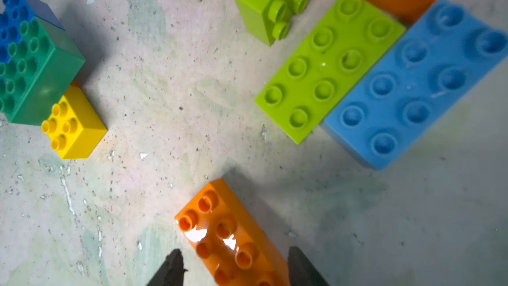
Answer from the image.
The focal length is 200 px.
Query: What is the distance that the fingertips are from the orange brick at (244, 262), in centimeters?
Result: 1.3 centimeters
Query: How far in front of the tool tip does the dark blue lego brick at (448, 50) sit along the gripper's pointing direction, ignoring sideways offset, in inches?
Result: 0.9 inches
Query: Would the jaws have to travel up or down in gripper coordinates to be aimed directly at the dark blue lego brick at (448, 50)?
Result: up
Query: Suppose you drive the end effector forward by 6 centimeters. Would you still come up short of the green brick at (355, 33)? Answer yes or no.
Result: no
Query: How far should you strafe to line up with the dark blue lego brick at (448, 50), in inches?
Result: right: 3.3 inches
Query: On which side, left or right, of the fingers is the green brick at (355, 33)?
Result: right
